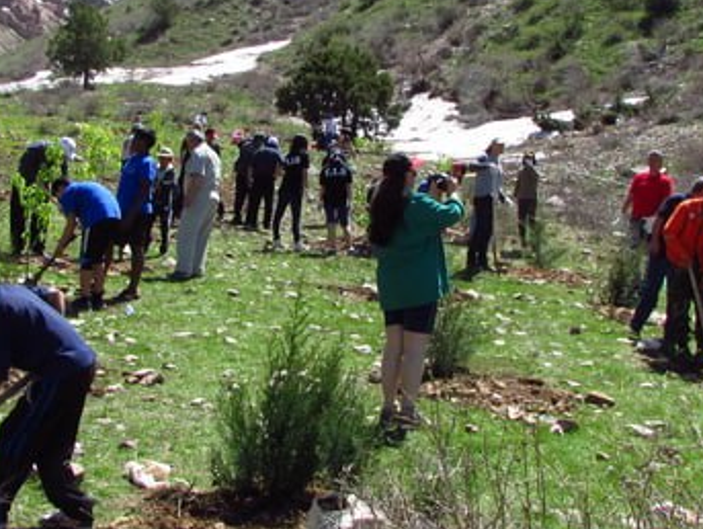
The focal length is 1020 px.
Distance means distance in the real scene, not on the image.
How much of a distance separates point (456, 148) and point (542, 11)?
16846 mm

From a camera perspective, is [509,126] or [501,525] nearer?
[501,525]

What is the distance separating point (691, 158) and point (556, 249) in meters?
9.84

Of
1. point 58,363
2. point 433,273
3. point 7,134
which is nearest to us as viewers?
point 58,363

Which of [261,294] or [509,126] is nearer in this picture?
[261,294]

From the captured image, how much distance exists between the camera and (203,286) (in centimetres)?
1160

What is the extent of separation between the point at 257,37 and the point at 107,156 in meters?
63.8

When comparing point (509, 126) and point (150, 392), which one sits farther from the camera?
point (509, 126)

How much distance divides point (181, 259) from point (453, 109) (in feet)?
101

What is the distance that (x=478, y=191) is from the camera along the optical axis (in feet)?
45.1

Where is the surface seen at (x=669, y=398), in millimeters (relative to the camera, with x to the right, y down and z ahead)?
(2599, 1089, 8614)

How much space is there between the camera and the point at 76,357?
5.09 meters

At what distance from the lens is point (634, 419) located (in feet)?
25.9

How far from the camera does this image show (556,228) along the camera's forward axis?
18.6 m

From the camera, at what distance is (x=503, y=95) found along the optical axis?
131 ft

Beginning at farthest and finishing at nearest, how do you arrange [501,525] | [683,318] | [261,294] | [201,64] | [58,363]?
[201,64] → [261,294] → [683,318] → [58,363] → [501,525]

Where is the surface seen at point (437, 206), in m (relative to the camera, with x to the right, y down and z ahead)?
(0.56, -0.39, 6.72)

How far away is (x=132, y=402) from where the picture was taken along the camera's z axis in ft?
23.8

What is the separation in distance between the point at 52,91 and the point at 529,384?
5218 cm

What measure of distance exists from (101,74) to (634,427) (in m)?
64.3

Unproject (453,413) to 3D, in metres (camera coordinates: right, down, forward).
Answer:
(0.65, 0.94, 6.62)

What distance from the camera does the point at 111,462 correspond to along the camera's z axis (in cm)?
615

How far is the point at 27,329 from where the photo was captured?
503 centimetres
